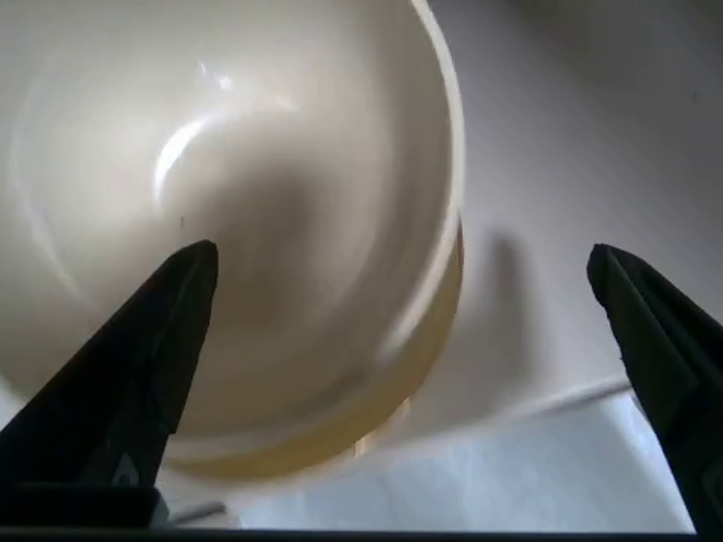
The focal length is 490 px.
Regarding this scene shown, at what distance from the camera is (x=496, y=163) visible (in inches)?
7.61

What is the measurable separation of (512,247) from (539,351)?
0.128 ft

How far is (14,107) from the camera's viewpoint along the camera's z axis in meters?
0.149

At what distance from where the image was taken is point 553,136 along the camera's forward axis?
0.190 metres

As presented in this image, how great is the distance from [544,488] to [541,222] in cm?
41.2

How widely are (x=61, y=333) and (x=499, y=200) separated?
159 mm

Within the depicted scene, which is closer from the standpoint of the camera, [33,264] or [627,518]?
[33,264]

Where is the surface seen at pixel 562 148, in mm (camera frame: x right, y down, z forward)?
(78, -47, 187)

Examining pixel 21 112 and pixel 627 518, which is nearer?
pixel 21 112

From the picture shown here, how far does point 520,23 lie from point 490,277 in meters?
0.118

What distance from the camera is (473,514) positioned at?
50.3 centimetres

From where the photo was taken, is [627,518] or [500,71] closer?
[500,71]

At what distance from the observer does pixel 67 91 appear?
0.509 ft

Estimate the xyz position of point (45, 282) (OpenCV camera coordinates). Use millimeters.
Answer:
(-102, 4, 160)

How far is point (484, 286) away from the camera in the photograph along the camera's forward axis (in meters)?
0.179

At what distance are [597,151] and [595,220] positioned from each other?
28 millimetres

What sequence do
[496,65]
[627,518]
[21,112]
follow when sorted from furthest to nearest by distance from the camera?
1. [627,518]
2. [496,65]
3. [21,112]

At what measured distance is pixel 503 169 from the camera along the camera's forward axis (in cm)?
19.1

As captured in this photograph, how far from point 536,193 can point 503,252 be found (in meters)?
0.027

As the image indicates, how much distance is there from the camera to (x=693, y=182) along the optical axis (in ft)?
0.554

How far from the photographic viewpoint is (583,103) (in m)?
0.191

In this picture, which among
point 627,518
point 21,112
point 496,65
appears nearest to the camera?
point 21,112

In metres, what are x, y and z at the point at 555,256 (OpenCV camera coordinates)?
(0.070, -0.005, 0.175)
